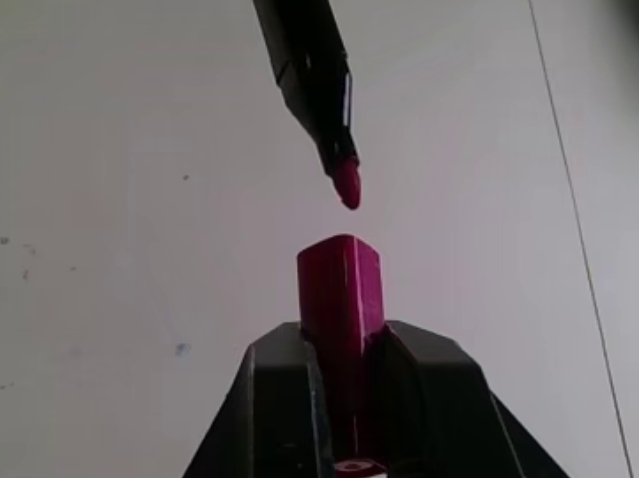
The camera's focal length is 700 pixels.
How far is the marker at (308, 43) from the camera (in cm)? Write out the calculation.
Actual size: about 1.1 cm
Edges: (269, 55), (341, 34)
Size in pixels = sqrt((341 - 269)^2 + (55 - 34)^2) = 75 px
Distance = focal length * actual size / size in pixels = 700 * 1.1 / 75 = 10.3 cm
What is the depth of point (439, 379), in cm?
7.6
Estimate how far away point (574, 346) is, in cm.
26.9
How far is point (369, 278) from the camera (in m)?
0.100
